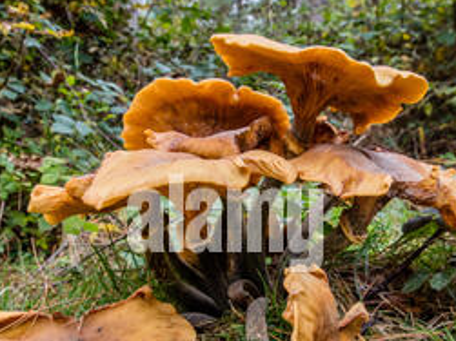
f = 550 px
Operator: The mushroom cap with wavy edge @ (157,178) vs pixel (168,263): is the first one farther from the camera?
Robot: no
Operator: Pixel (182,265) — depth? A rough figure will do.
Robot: 0.34 m
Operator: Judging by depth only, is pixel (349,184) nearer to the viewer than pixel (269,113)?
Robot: yes
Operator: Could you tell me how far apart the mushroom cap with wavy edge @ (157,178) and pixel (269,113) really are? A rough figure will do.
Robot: 0.10 m
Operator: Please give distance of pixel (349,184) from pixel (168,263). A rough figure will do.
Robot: 0.13 m
